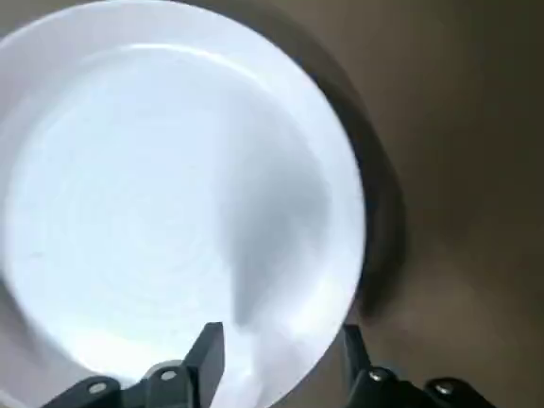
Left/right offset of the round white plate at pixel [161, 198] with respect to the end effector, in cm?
left by 5.4
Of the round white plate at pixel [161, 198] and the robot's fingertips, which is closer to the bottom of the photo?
the robot's fingertips
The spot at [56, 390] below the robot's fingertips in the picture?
yes
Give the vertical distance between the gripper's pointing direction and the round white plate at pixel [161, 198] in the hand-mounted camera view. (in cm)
up by 5.9
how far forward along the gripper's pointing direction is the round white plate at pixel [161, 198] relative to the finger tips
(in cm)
1.3
